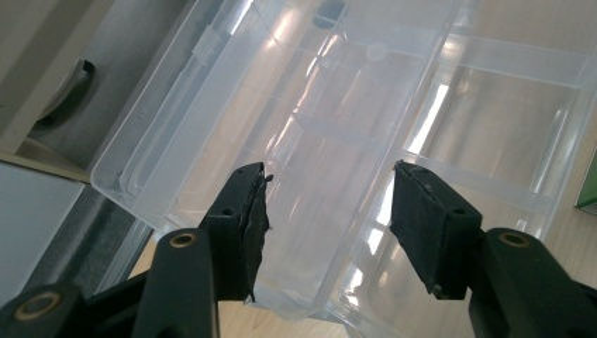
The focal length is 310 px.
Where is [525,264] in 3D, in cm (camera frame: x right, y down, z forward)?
(4.5, 1.9, 6.0)

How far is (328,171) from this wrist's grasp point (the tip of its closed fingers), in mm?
248

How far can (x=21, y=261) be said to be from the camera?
109.6 cm

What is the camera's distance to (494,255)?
6.3 cm

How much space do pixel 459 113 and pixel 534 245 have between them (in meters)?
0.323

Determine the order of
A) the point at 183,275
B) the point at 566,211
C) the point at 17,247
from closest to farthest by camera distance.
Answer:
the point at 183,275 < the point at 566,211 < the point at 17,247

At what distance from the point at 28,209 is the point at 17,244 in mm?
135

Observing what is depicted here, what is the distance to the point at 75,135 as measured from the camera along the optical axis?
1.345 metres

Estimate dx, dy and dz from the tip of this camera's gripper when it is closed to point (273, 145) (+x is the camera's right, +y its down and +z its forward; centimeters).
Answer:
(-4.1, -3.6, 26.9)

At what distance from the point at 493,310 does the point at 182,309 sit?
63mm

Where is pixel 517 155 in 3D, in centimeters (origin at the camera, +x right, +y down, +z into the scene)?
(23.4, -1.4, 32.5)

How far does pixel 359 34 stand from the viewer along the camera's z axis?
403 mm

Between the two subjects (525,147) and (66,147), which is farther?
(66,147)

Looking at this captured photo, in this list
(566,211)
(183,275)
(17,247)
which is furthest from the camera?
(17,247)

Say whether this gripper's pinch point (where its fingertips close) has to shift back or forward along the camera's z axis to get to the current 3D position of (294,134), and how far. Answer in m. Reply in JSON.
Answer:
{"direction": "forward", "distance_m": 0.268}

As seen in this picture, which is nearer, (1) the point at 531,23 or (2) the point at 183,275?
(2) the point at 183,275

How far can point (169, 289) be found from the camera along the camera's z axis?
5.4cm

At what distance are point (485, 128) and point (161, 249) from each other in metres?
0.368

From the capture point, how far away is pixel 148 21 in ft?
3.935

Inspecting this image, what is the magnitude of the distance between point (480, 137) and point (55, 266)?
1407mm

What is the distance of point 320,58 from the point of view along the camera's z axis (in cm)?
40.6

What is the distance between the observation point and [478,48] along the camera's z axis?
0.362 meters

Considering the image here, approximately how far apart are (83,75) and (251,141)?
1.065 m

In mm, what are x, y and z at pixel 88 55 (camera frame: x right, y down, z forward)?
(-758, -406, 1088)

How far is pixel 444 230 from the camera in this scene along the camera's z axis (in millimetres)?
73

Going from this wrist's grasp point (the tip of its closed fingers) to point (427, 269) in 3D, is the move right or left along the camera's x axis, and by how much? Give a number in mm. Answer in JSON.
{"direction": "right", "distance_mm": 24}

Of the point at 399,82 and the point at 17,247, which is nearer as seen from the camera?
the point at 399,82
